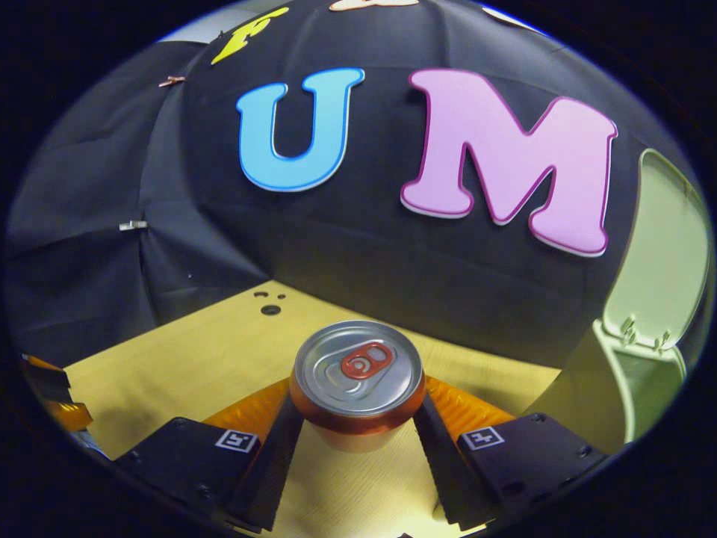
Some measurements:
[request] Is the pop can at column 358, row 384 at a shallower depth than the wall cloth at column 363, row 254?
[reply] yep
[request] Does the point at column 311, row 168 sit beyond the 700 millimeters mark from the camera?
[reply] nope
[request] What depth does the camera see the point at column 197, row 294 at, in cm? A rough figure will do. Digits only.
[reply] 73
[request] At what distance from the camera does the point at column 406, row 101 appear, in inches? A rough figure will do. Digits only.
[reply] 11
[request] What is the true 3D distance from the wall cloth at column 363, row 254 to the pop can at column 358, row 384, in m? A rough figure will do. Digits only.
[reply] 0.41
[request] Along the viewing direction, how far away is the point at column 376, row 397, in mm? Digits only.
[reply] 82
